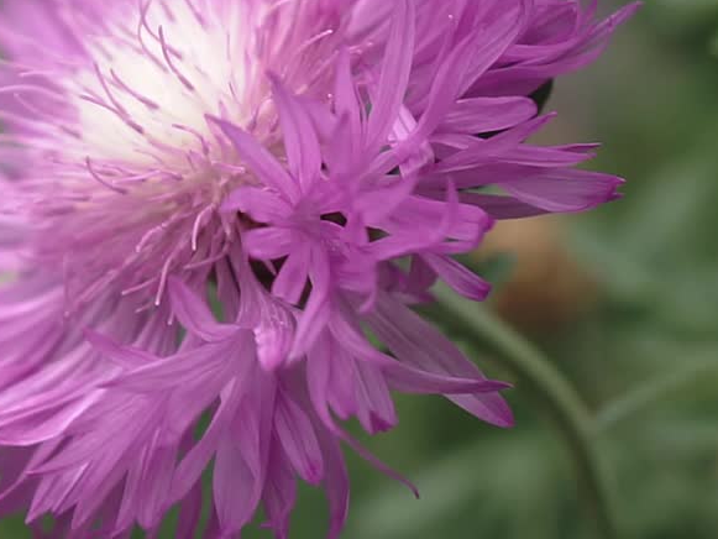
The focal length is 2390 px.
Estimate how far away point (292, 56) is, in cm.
18.8
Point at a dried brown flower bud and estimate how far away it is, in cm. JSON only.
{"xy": [538, 276], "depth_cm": 28.9}
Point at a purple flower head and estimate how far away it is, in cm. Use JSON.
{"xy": [231, 166], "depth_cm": 18.6}
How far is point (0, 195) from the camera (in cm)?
20.0
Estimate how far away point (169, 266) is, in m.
0.187
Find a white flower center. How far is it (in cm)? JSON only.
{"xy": [164, 80], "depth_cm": 19.4}
